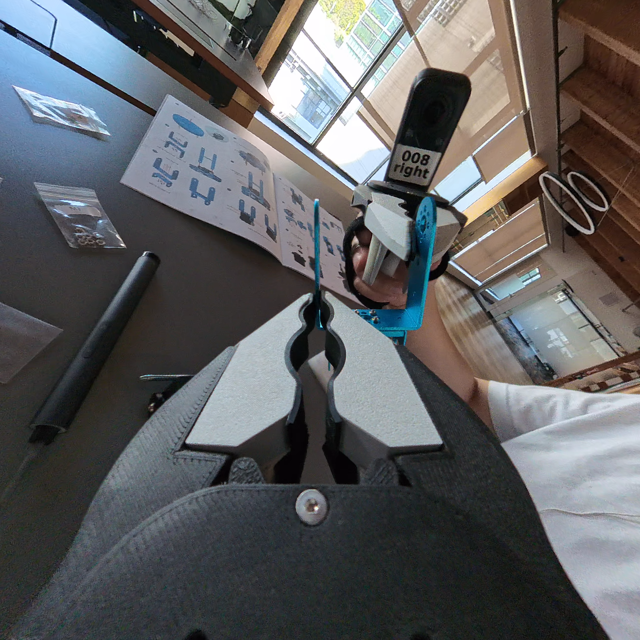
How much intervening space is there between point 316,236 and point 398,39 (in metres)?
4.287

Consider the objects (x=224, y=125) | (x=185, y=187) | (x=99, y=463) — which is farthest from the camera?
(x=224, y=125)

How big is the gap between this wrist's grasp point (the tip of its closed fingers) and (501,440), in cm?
36.0

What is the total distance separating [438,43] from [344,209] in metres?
3.934

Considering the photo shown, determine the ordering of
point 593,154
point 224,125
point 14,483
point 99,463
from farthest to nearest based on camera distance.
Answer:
1. point 593,154
2. point 224,125
3. point 99,463
4. point 14,483

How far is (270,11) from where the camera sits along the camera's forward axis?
2124 millimetres

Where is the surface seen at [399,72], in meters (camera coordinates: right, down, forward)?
(0.968, -2.998, 3.257)

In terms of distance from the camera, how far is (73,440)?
0.155 m

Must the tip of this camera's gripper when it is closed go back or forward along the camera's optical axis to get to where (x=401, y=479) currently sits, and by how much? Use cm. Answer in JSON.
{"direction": "back", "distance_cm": 9.4}

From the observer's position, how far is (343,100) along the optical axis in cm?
341.6

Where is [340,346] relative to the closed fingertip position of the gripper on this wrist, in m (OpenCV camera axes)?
(0.008, 0.024, -0.056)

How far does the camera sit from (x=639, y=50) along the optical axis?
2544 millimetres

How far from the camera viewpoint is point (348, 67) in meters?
3.118

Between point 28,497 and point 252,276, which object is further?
point 252,276

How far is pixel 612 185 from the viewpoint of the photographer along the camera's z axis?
443.5 cm

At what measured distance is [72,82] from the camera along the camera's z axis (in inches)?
12.09

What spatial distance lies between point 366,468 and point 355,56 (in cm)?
425.7

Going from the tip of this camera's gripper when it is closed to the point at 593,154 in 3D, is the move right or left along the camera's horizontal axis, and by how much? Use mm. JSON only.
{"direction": "right", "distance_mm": 4367}

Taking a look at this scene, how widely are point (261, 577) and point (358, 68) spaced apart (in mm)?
4331

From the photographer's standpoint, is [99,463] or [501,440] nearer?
[99,463]

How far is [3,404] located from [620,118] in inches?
228.77

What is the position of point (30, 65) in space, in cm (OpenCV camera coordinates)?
(-30.0, -26.4, 27.8)

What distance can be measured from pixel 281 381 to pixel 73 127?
0.375 meters

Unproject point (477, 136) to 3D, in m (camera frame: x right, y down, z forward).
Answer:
(2.561, -2.982, 4.356)

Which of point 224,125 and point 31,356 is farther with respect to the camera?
point 224,125

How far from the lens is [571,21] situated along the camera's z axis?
289.4 centimetres

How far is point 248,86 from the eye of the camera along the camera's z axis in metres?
1.068
